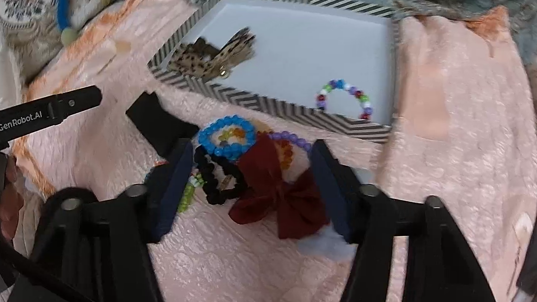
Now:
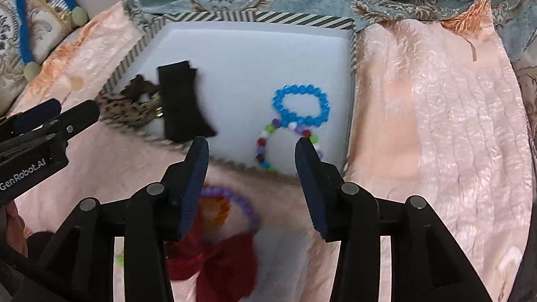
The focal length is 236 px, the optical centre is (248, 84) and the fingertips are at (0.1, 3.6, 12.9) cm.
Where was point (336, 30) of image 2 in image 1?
[378, 17]
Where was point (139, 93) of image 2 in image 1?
[202, 53]
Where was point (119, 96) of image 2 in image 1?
[191, 49]
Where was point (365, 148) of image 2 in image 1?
[405, 110]
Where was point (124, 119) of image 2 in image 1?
[191, 73]
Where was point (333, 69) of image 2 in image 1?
[377, 47]
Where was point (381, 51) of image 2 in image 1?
[415, 38]
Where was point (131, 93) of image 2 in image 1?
[198, 51]
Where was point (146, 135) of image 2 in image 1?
[215, 86]
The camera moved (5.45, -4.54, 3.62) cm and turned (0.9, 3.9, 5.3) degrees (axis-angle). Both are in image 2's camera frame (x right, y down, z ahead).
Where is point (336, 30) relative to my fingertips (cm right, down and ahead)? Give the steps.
In image 1: (378, 17)
Lens distortion: too large to triangulate
Estimated depth ≈ 31.4 cm
Right of the camera ≈ 12.6 cm
Down from the camera ≈ -7.7 cm
Offset = (right, down, depth) − fingertips = (12.6, -7.7, 31.4) − (0.1, 3.6, 12.9) = (12.5, -11.3, 18.5) cm
Between the fingers? no
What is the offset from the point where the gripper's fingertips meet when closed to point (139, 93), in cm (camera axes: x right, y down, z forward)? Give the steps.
In image 1: (202, 53)
Lens distortion: too large to triangulate
Estimated depth ≈ 30.5 cm
Right of the camera ≈ -15.2 cm
Down from the camera ≈ 1.3 cm
Offset = (right, down, depth) − fingertips = (-15.2, 1.3, 30.5) − (0.1, 3.6, 12.9) = (-15.3, -2.3, 17.6) cm
Between the fingers? no
